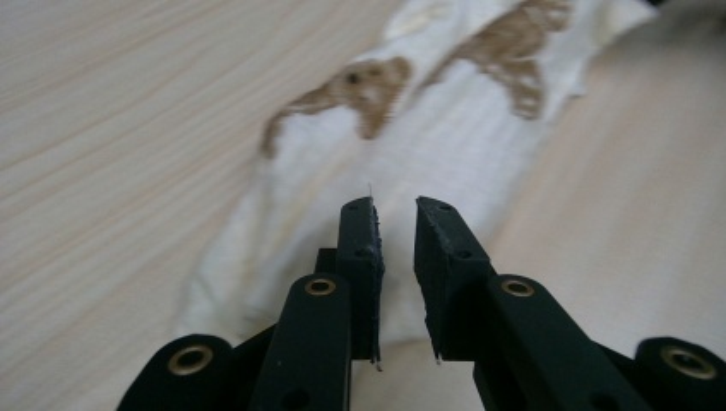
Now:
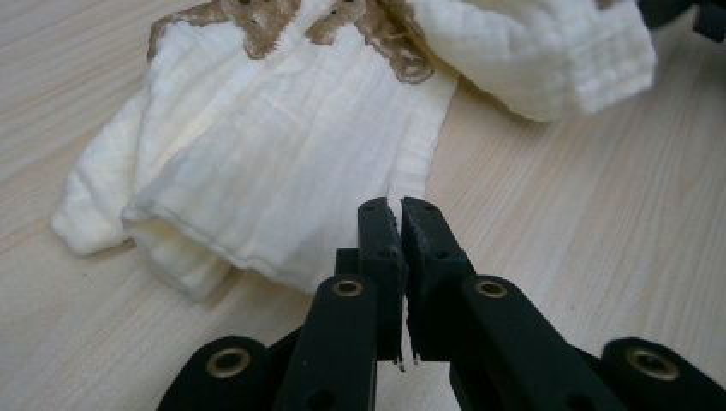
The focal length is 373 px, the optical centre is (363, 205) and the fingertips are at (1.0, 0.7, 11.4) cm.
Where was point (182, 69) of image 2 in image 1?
[299, 170]
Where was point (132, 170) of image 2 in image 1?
[250, 277]
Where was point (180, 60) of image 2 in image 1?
[298, 160]
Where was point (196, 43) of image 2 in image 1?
[311, 137]
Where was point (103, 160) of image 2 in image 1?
[223, 266]
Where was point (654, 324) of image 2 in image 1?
out of view
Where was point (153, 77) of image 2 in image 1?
[273, 183]
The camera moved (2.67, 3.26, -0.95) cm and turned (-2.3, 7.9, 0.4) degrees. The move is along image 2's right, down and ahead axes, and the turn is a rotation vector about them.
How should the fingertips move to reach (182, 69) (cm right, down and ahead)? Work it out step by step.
Same point in image 1: (299, 170)
Lens distortion: small
Corrected for the turn = (299, 170) rotated by (2.3, -7.9, -0.4) degrees = (244, 154)
Parallax in y = 154 - 69 = 85 px
Pixels from centre = 154 - 205 = -51 px
Depth = (focal length × move down - pixels from centre × move ahead) / parallax = (373 × 3.26 - (-51) × (-0.95)) / 85 = (1215.98 - 48.45) / 85 = 1167.53 / 85 = 13.7 cm
Right of the camera = (x - centre x) × depth / focal length = (182 - 363) × 13.7 / 373 = -6.6 cm
Down from the camera = (y - centre y) × depth / focal length = (69 - 205) × 13.7 / 373 = -5.0 cm
From the fingertips = (right, down, depth) - fingertips = (-6.6, -5.0, 13.7) - (1.0, 0.7, 11.4) = (-7.6, -5.7, 2.3) cm
Would closing now pinch that exact spot? no
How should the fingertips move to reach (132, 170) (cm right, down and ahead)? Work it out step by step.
Same point in image 1: (250, 277)
Lens distortion: small
Corrected for the turn = (250, 277) rotated by (2.3, -7.9, -0.4) degrees = (193, 266)
Parallax in y = 266 - 170 = 96 px
Pixels from centre = 266 - 205 = 61 px
Depth = (focal length × move down - pixels from centre × move ahead) / parallax = (373 × 3.26 - 61 × (-0.95)) / 96 = (1215.98 - (-57.95)) / 96 = 1273.93 / 96 = 13.3 cm
Right of the camera = (x - centre x) × depth / focal length = (132 - 363) × 13.3 / 373 = -8.2 cm
Down from the camera = (y - centre y) × depth / focal length = (170 - 205) × 13.3 / 373 = -1.2 cm
From the fingertips = (right, down, depth) - fingertips = (-8.2, -1.2, 13.3) - (1.0, 0.7, 11.4) = (-9.2, -1.9, 1.9) cm
Would closing now pinch that exact spot? no
